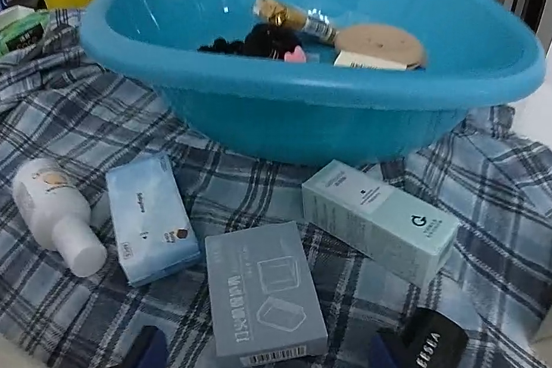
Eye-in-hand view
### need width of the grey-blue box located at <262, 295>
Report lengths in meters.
about 0.046 m

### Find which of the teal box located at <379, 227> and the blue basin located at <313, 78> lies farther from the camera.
the teal box

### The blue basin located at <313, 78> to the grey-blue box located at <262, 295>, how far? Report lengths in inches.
about 3.6 in

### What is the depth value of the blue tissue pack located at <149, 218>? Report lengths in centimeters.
about 18.9 cm

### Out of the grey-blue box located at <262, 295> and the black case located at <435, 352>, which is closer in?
the black case

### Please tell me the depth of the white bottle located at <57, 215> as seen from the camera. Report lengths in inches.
about 7.1 in

